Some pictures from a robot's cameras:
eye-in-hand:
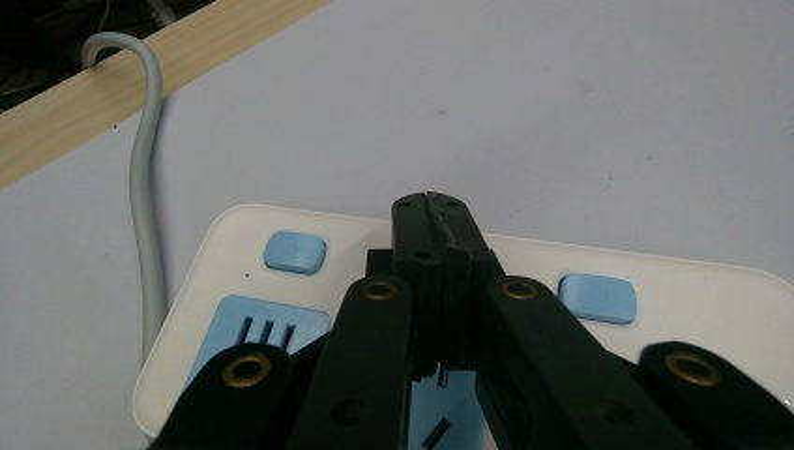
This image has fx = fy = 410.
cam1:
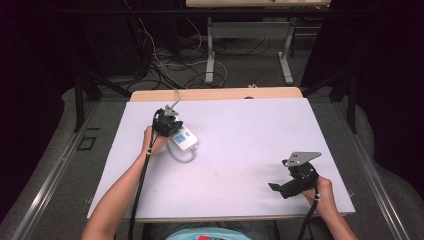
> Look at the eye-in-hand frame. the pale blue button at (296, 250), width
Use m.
0.011 m
